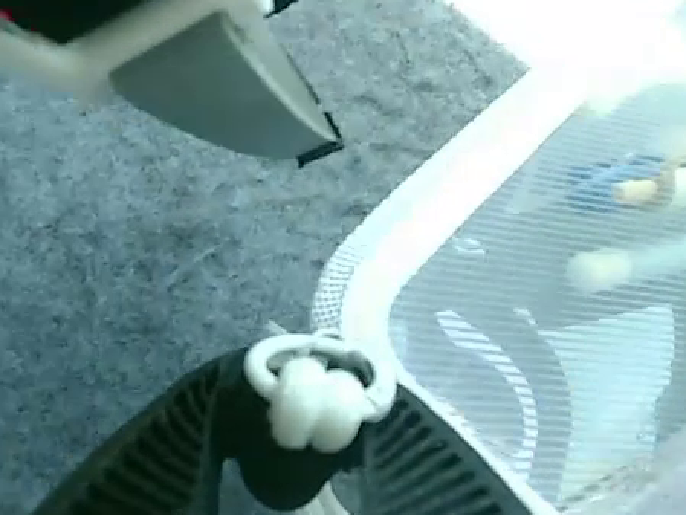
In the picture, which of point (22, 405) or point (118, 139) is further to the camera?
point (118, 139)

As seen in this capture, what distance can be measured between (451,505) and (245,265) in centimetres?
13.2

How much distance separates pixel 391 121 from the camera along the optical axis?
238 mm

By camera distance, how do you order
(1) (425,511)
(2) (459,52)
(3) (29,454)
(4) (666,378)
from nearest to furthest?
(1) (425,511), (3) (29,454), (4) (666,378), (2) (459,52)

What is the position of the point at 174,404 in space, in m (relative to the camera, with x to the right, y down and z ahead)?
(-0.026, 0.023, 0.107)

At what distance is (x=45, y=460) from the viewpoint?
18.0 cm

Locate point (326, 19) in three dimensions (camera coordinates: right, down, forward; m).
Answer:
(-0.006, -0.090, 0.257)

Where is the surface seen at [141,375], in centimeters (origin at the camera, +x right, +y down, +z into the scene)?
(-5.6, 3.3, 19.1)

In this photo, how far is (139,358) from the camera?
19.4cm

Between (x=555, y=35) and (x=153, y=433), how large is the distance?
8.84 inches

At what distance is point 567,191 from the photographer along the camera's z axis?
221 mm

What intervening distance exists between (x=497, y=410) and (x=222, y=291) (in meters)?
0.09

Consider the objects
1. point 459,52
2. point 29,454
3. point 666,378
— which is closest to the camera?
point 29,454

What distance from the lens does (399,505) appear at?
0.09 meters

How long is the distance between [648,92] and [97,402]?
0.20 meters

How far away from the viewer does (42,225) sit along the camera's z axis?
210 mm

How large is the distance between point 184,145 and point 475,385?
120mm

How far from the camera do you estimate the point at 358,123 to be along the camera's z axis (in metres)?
0.24

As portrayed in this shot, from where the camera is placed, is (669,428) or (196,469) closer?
(196,469)

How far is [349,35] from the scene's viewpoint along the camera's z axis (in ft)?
0.83

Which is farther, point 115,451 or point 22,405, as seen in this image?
point 22,405

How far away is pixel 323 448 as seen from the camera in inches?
4.03

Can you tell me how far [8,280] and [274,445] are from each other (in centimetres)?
13.3
